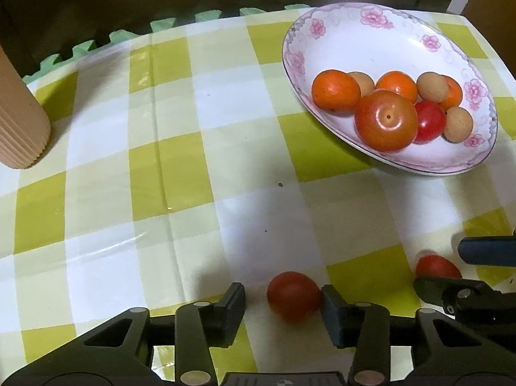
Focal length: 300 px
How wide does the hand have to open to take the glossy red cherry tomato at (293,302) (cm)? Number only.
2.7
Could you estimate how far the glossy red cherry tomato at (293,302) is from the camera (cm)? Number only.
14.2
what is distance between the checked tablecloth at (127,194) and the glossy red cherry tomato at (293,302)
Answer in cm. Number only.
12.8
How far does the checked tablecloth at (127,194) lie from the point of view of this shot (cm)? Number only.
17.7
